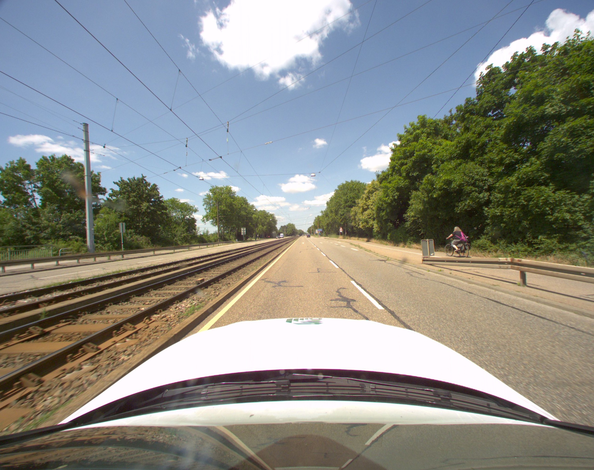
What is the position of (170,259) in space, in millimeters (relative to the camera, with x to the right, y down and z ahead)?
(-11664, 2282, 19834)

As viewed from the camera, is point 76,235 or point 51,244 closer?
point 51,244

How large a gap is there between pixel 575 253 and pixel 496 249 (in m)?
3.23

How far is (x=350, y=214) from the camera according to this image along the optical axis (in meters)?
46.4

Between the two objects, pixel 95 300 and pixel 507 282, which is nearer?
pixel 95 300

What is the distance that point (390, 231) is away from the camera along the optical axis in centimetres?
2664

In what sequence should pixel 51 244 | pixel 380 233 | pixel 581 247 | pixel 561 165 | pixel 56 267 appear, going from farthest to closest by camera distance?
pixel 380 233 > pixel 51 244 > pixel 56 267 > pixel 561 165 > pixel 581 247

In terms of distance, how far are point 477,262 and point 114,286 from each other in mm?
11795

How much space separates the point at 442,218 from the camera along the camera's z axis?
15.6 m

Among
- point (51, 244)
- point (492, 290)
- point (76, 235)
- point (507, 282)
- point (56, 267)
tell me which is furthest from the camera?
point (76, 235)

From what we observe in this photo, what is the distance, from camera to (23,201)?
2115cm

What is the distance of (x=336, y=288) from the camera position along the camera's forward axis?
21.3ft

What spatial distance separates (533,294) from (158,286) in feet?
32.7

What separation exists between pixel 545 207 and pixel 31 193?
3967 centimetres

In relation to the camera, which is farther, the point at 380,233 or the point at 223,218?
the point at 223,218

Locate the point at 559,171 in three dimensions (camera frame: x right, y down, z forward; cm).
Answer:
(1126, -268, 970)

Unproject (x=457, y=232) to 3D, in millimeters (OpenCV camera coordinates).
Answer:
(8326, -60, 11861)

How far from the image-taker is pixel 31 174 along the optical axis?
22.5 meters

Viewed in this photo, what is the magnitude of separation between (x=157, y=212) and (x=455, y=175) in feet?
115

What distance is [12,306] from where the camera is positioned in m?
5.52

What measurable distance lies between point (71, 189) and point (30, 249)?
6.74m

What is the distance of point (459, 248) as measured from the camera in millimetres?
11888

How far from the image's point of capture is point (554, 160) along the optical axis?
30.1ft
